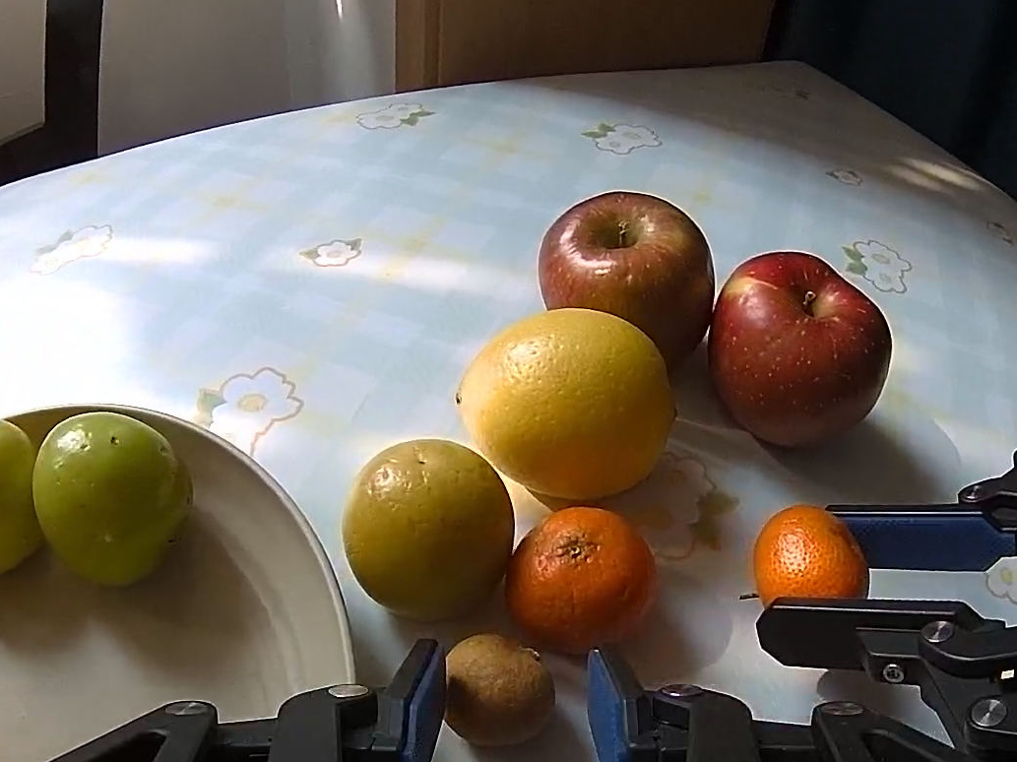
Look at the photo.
From the image, the width of the large lemon at [566, 402] is estimated at 5.8cm.
From the lens, the orange at [583, 575] is about 18.0cm away.
Seen from the camera, the large lemon at [566, 402] lies at a depth of 19.6cm.
